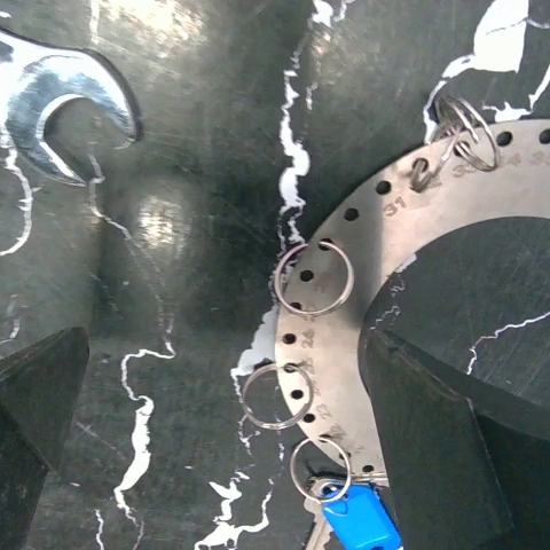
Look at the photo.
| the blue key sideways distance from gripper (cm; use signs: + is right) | +4.9 |
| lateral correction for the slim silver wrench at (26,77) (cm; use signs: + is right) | -4.9 |
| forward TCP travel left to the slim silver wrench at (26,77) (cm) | 4.1 |
